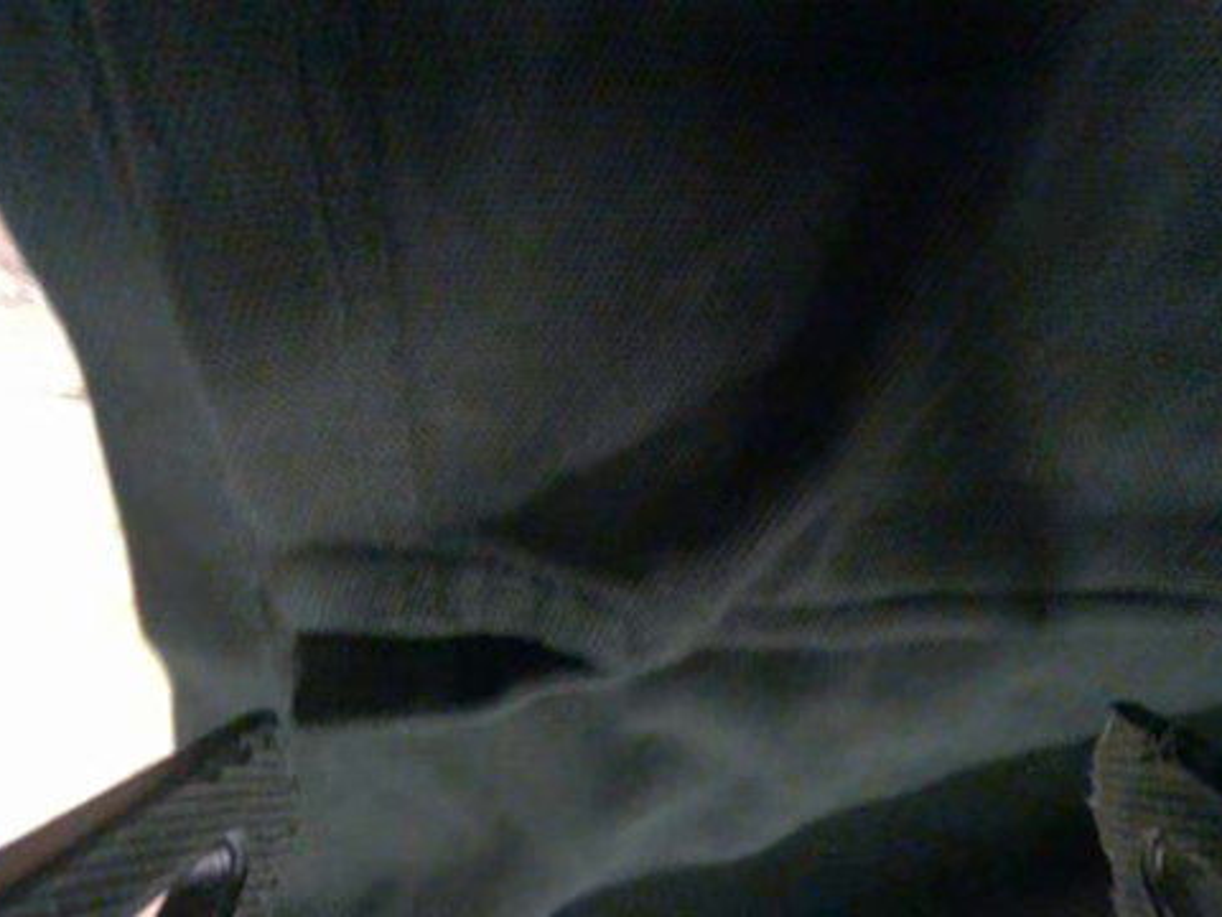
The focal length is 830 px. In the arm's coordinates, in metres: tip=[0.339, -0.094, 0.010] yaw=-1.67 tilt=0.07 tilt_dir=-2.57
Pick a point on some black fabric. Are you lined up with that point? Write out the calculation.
Black fabric: at (859, 370)
Spot straight below the gripper: (688, 658)
Error right in the picture: about 0.019 m
Error up in the picture: about 0.040 m
Picture right, in the arm's axes = (cos(yaw), sin(yaw)) = (cos(-1.67), sin(-1.67)) = (-0.099, -0.995)
Picture up, in the arm's axes = (-sin(yaw), cos(yaw)) = (0.995, -0.099)
Move = error right * picture right + error up * picture up = 0.019 * (-0.099, -0.995) + 0.040 * (0.995, -0.099) = (0.038, -0.023) m
Goal = tip + move = (0.339, -0.094) + (0.038, -0.023) = (0.377, -0.117) m
Distance to move = sqrt(0.038^2 + (-0.023)^2) = 0.044 m
Lined up (within 0.02 m)? 0.044 >= 0.02, so no
